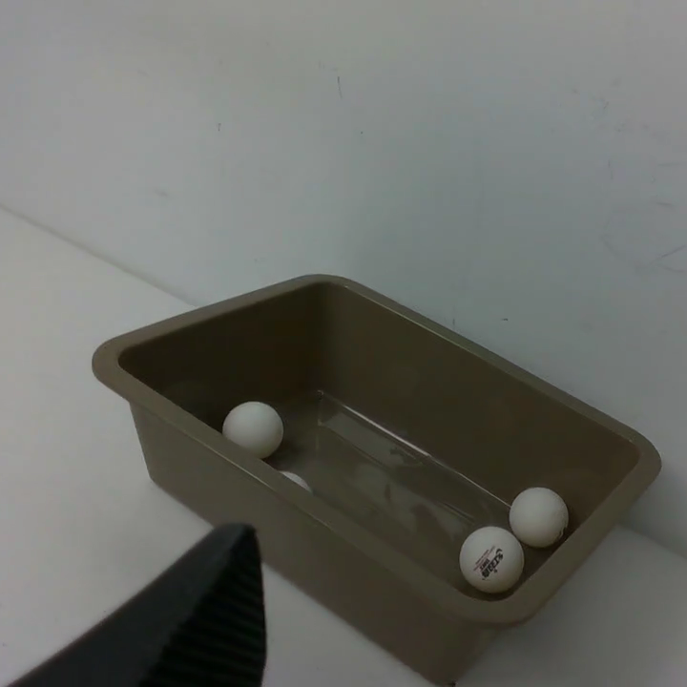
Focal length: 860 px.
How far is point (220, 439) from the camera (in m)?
0.477
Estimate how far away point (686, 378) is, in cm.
58.9
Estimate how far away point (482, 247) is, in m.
0.625
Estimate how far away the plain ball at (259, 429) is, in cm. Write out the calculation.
Actual size ≈ 3.9 cm
Opposite edges: (231, 411), (280, 442)
Apparent size = √((280 − 231)² + (442 − 411)²) = 58 px
Distance = focal length × actual size / apparent size = 860 × 3.9 / 58 = 57.8 cm
